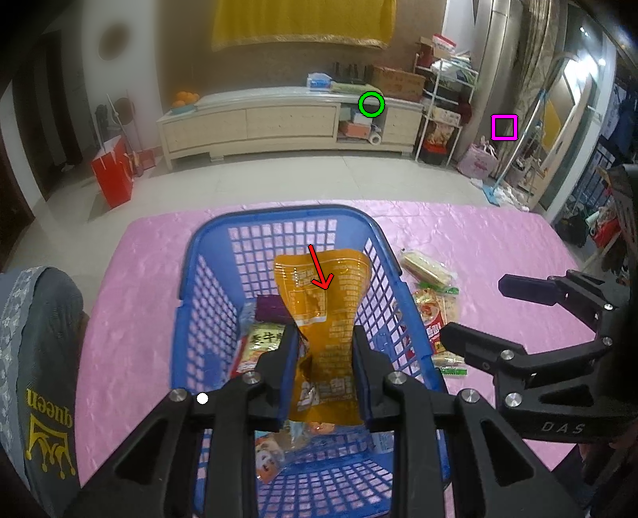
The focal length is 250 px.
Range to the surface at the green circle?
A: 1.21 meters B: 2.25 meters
A
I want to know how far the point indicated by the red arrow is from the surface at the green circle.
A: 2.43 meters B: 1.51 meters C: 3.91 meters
B
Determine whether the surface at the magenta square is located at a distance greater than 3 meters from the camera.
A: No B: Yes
A
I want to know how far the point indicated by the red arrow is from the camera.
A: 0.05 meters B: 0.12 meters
B
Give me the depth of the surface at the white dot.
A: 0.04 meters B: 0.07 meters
B
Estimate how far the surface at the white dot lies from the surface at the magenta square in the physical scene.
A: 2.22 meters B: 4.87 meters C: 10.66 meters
A
